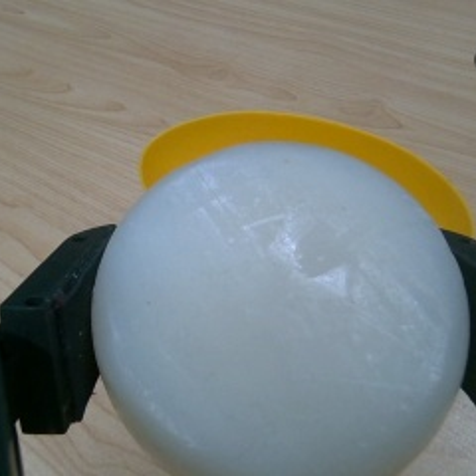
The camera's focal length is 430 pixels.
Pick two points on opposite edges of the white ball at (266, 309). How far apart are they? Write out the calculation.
Actual size ≈ 6.5 cm
Edge pixels: (94, 309), (467, 309)
Size in the image = 467 - 94 = 373 px
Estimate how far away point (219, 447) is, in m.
0.06
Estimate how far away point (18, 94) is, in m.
0.30
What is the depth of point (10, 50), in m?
0.34
